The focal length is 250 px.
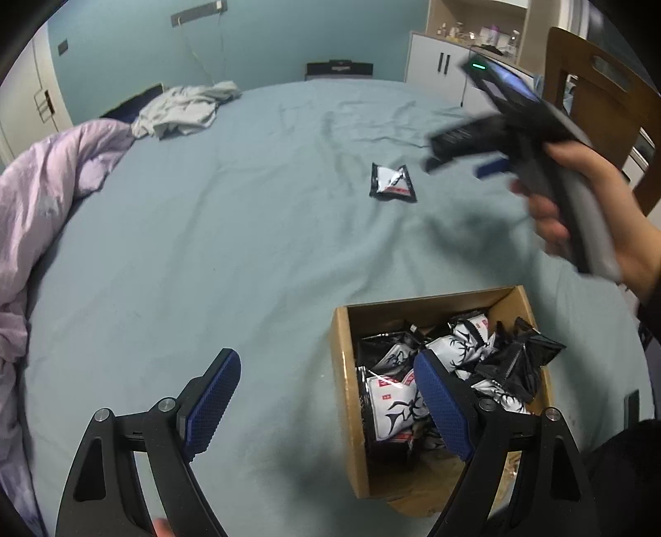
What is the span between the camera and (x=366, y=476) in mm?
118

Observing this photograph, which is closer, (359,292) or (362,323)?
(362,323)

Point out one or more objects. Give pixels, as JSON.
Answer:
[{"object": "wooden box", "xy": [344, 397]}]

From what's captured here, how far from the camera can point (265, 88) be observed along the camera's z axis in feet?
2.097

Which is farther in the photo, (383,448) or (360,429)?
(383,448)

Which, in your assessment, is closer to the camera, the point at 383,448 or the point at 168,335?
the point at 383,448

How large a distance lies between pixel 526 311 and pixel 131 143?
0.918 meters

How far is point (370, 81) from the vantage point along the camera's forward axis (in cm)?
68.9

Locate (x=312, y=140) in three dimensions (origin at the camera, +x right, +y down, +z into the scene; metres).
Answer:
(-0.029, -0.265, 0.423)

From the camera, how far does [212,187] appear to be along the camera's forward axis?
0.353 m

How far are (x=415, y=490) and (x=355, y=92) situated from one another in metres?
0.852

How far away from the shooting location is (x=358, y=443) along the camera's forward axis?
5.07 inches

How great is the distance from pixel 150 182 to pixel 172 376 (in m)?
0.377

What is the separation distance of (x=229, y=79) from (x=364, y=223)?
1.590m

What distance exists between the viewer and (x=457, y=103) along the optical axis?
1.075 metres

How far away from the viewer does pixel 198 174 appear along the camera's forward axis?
37.5cm

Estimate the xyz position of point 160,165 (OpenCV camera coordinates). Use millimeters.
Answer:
(-346, -240, 404)

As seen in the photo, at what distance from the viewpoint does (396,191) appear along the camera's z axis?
326mm
